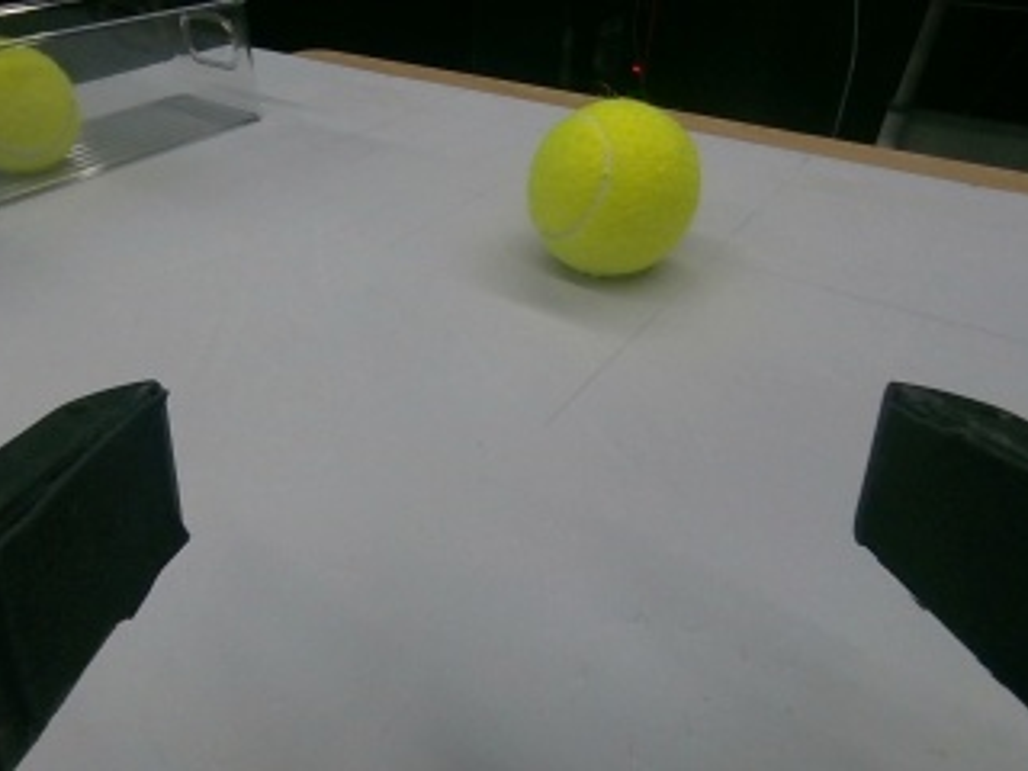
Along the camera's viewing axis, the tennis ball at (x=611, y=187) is 243 mm out.
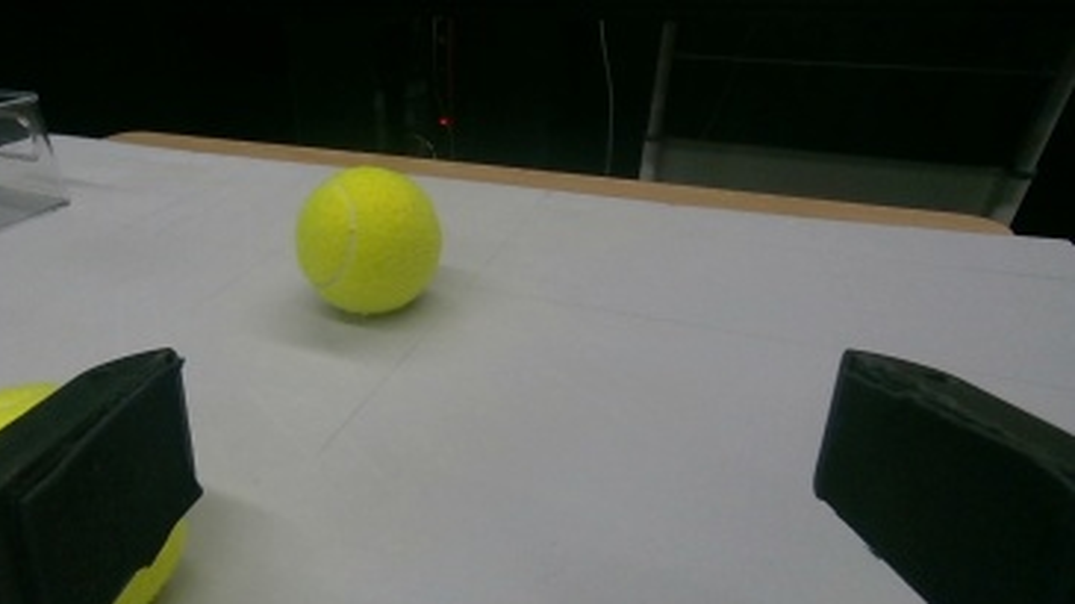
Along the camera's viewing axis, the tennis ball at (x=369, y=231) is 263 mm out.
